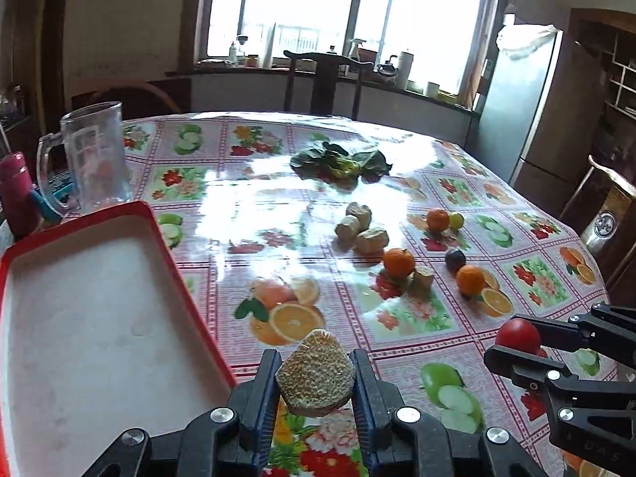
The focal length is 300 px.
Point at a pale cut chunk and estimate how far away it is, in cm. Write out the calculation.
Position in the image: (316, 377)
Opposite edges: (282, 394), (347, 356)
Size in the image = √((347 − 282)² + (394 − 356)²) = 75 px
Actual size ≈ 2.6 cm
Distance from the camera = focal length × actual size ÷ size in the image = 300 × 2.6 ÷ 75 = 10.4 cm
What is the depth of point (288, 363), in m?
0.101
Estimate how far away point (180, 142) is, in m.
0.450
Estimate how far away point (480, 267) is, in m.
0.366
